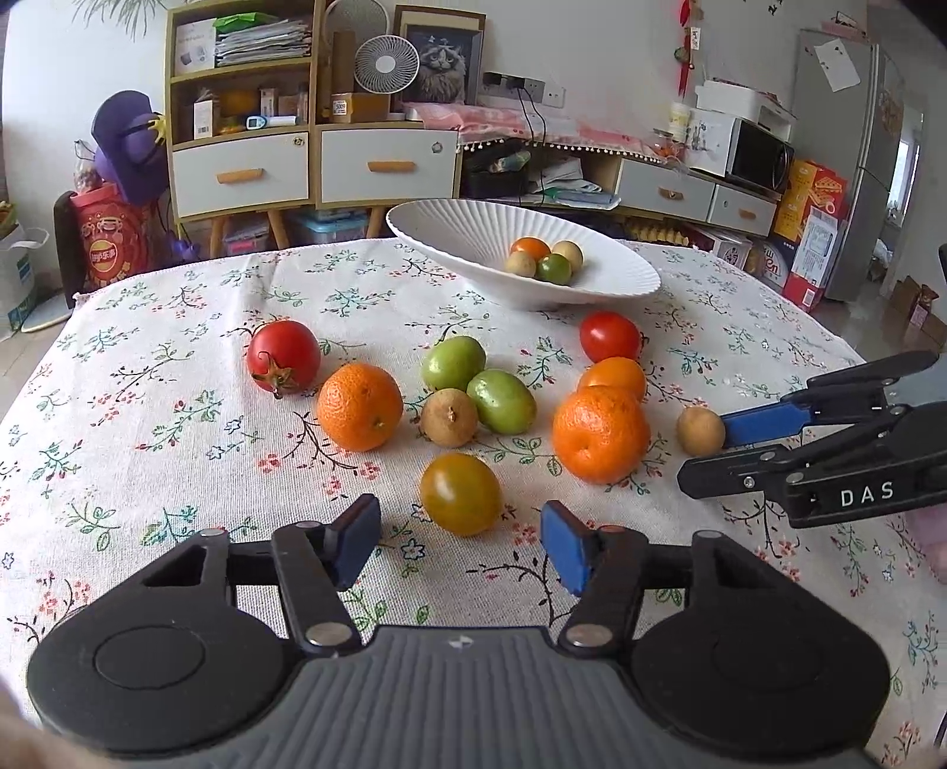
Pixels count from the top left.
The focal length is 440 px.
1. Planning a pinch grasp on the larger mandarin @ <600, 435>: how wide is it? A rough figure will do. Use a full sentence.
The width across the larger mandarin @ <600, 435> works out to 41 mm.
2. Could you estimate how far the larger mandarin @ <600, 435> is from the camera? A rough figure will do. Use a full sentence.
Seen from the camera, the larger mandarin @ <600, 435> lies at a depth of 165 mm.
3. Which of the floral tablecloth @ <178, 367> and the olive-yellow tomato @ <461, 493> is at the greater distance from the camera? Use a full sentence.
Of the floral tablecloth @ <178, 367> and the olive-yellow tomato @ <461, 493>, the one farther from the camera is the floral tablecloth.
